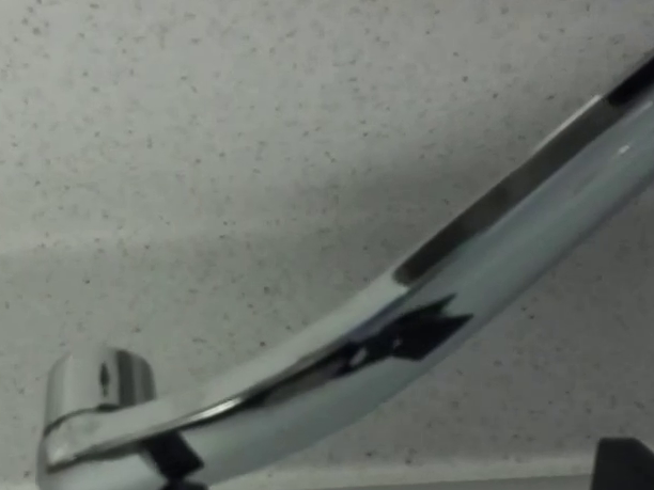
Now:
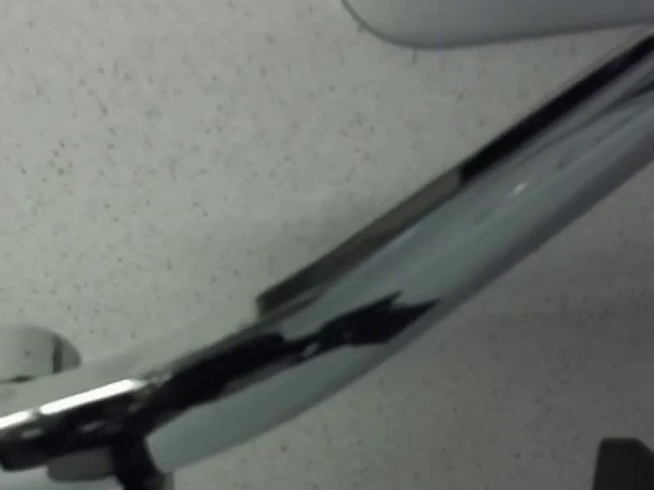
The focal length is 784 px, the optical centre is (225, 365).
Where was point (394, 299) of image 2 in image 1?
moved
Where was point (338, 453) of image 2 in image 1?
hidden
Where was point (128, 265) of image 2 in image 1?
[105, 138]
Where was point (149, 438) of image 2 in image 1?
moved
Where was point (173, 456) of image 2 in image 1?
moved
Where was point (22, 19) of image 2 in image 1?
out of view
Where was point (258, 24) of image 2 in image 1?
out of view
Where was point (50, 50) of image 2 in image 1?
out of view
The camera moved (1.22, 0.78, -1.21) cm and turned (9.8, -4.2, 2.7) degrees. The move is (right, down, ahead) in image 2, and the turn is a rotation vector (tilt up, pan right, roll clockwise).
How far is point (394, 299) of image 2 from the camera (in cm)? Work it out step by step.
In image 1: it moved, so can't triangulate
Depth ≈ 12.7 cm
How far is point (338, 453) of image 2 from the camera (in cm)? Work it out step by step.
In image 1: hidden, so can't triangulate
Depth ≈ 27.0 cm
